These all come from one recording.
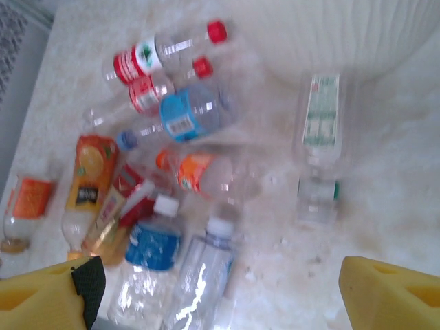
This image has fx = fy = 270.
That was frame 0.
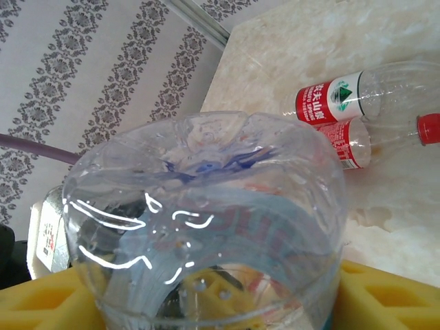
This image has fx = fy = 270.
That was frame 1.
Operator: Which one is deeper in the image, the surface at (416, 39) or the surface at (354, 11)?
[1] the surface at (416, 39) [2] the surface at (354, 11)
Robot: [2]
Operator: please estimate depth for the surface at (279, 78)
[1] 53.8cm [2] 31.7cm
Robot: [1]
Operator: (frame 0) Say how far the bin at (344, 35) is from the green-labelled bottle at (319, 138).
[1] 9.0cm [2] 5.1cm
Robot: [1]
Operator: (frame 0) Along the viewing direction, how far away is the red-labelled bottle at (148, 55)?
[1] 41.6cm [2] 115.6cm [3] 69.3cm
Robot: [1]
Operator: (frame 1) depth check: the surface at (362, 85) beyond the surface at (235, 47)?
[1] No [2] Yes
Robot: [1]
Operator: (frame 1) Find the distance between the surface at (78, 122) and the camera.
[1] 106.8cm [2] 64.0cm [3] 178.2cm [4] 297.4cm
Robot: [2]
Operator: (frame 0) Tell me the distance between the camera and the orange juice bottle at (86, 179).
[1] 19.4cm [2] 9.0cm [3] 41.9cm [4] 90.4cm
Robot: [3]
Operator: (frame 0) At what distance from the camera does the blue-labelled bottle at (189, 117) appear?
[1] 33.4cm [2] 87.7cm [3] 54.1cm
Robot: [1]
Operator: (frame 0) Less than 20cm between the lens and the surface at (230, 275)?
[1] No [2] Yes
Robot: [1]
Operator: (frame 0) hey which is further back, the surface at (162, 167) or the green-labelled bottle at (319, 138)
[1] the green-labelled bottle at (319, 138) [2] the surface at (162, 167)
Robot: [2]
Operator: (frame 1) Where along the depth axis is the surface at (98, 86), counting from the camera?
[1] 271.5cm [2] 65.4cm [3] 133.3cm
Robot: [2]
